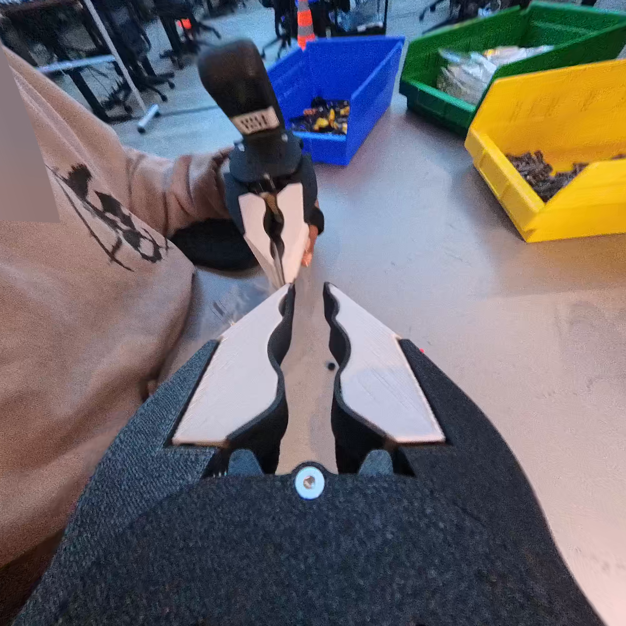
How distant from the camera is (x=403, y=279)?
0.310m

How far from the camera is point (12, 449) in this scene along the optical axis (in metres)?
0.165

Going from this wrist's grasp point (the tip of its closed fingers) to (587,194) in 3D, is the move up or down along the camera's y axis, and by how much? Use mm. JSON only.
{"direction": "up", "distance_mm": 100}

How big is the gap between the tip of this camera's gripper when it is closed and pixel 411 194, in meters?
0.330

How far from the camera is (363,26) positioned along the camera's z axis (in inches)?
76.13

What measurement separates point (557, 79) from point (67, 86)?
188.42 inches

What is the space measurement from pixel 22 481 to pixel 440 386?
0.258 metres

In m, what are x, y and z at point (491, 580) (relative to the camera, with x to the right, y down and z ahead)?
(0.027, 0.041, 0.040)

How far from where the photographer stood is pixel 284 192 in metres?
0.248

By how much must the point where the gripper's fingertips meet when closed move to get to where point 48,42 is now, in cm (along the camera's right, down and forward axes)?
(-227.8, -232.0, 211.2)

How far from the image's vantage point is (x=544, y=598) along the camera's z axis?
0.039m

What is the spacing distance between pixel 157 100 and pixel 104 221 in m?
3.711

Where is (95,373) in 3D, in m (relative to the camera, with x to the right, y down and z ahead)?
(-0.178, 0.050, 0.214)

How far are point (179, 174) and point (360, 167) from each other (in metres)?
0.286

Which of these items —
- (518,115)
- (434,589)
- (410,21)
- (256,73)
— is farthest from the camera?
(410,21)

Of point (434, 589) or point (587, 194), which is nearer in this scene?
point (434, 589)

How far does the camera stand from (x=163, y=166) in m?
0.364

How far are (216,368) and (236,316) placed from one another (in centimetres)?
23.5

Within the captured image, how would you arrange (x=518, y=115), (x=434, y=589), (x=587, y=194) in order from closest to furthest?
(x=434, y=589)
(x=587, y=194)
(x=518, y=115)

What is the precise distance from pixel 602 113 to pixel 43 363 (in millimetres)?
695

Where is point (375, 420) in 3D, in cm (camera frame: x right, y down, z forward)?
(1.6, 2.8, 6.8)

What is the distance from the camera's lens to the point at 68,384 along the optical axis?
0.196 m

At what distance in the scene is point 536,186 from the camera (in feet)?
1.062

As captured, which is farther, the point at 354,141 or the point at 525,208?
the point at 354,141

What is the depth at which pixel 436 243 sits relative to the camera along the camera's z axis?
335 mm

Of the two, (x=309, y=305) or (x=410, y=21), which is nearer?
(x=309, y=305)

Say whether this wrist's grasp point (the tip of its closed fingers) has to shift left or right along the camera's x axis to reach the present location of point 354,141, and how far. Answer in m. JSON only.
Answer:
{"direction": "right", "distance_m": 0.069}
